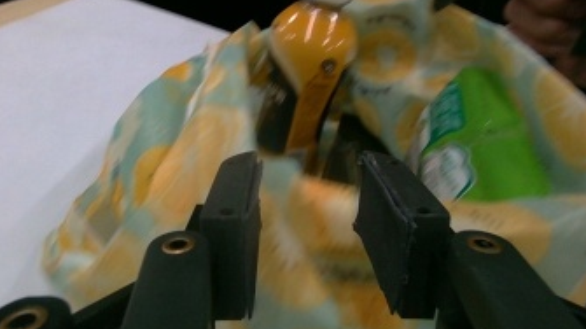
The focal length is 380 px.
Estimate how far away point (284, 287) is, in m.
0.128
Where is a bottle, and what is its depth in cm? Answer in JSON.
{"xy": [312, 37], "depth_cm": 23.2}
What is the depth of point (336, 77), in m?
0.246
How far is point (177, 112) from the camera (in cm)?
19.9
